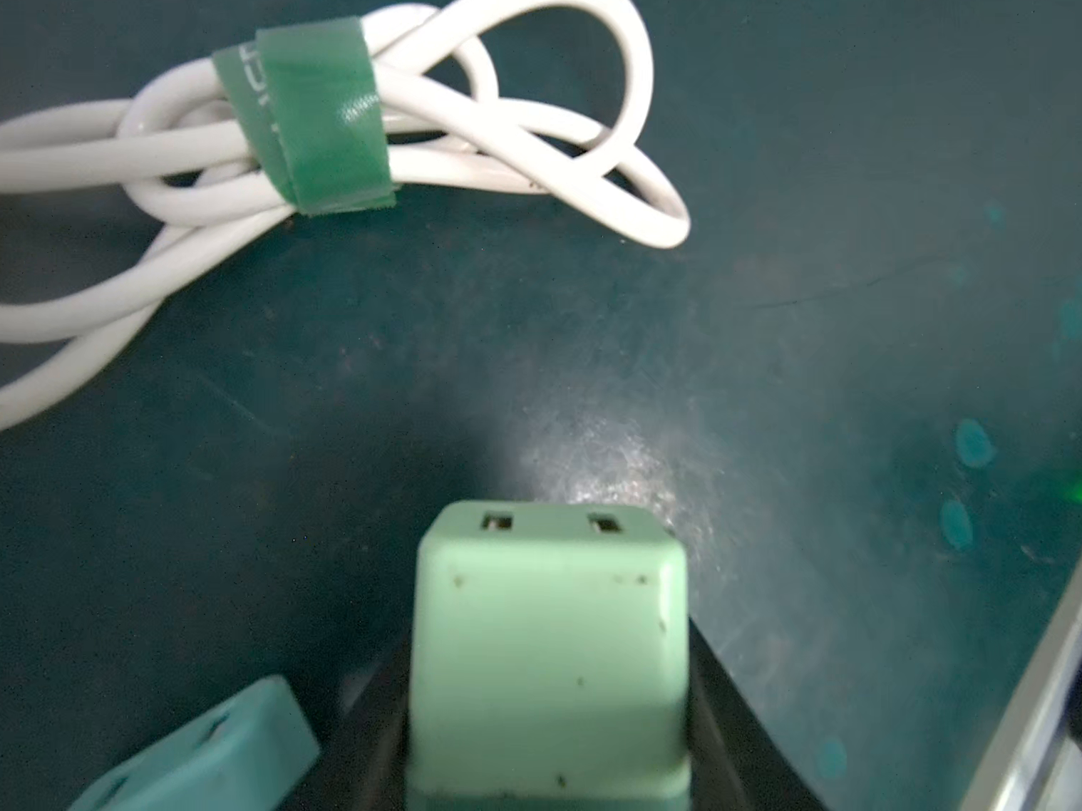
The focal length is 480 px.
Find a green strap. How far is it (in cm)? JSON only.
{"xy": [296, 78], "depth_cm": 8.9}
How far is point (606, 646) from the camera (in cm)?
7.1
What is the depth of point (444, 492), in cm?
12.2
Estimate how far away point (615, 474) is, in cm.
13.5
